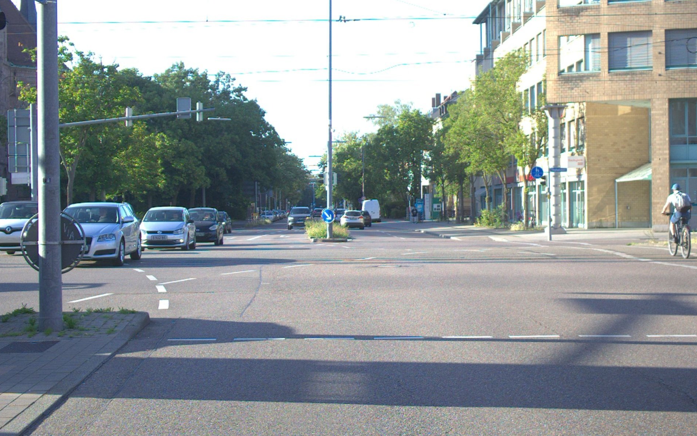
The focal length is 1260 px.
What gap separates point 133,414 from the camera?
863cm

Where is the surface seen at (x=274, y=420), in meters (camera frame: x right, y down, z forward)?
(-0.49, 1.34, 8.40)

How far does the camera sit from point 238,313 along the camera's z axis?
15727mm

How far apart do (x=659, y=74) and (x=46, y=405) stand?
2310 inches

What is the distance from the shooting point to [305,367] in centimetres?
1099

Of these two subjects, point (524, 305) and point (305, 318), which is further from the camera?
point (524, 305)

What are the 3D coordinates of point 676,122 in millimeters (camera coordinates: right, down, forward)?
(16710, -4820, 64017)

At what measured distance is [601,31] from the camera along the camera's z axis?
214ft

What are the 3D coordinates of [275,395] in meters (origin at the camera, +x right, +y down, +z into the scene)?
(-0.54, 1.31, 9.29)

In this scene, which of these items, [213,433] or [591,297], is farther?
[591,297]

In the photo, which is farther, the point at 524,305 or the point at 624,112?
the point at 624,112

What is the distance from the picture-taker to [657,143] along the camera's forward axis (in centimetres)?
7567

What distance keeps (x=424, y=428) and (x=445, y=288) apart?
11.1m

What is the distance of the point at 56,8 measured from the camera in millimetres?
13168

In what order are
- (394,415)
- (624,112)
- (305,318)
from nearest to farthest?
(394,415)
(305,318)
(624,112)

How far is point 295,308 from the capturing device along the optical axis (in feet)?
53.1

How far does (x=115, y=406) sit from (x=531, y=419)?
2.98 metres

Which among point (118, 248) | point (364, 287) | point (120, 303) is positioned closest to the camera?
point (120, 303)

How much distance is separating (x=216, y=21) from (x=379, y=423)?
2172 cm

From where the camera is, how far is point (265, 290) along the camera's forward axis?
19366 mm

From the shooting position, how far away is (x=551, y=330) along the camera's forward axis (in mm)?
13567

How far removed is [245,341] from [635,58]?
55.2m

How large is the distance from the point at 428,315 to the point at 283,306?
7.87 ft
